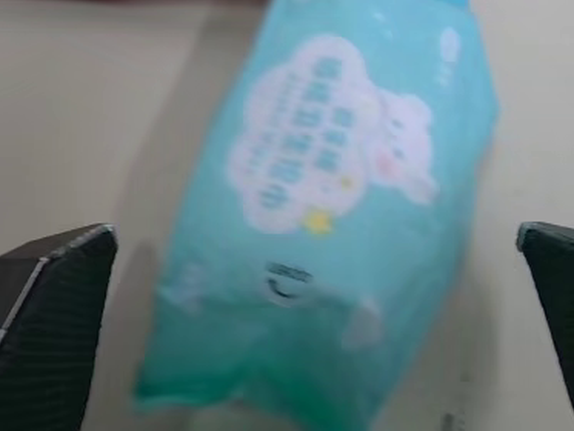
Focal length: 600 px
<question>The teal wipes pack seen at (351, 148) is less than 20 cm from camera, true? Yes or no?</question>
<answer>yes</answer>
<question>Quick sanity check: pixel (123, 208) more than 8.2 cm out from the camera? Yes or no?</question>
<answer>yes</answer>
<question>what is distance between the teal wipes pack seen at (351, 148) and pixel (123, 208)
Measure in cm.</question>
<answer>4.6</answer>
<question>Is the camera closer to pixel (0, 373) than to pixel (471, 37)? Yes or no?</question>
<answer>yes</answer>
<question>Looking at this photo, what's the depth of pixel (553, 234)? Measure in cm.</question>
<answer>9.3</answer>
